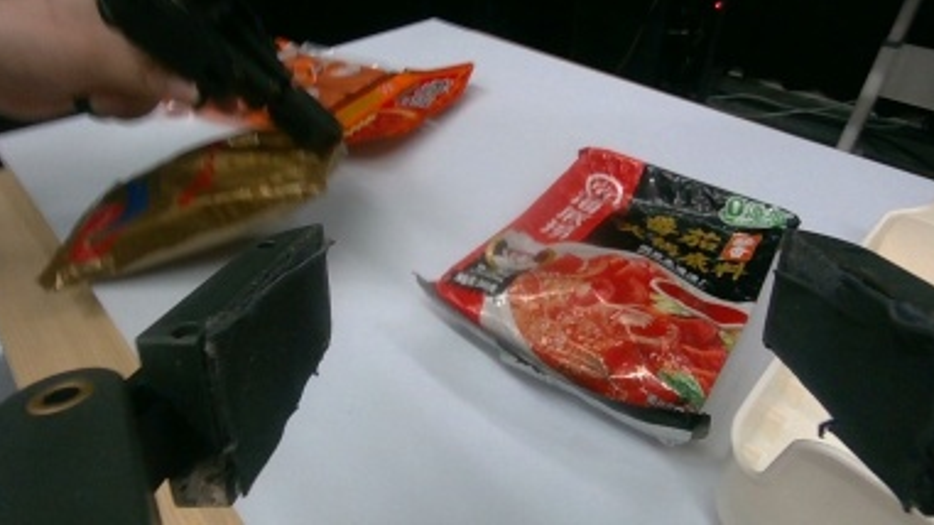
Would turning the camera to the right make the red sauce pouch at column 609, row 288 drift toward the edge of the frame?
no
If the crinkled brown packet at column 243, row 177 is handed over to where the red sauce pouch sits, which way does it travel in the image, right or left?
right
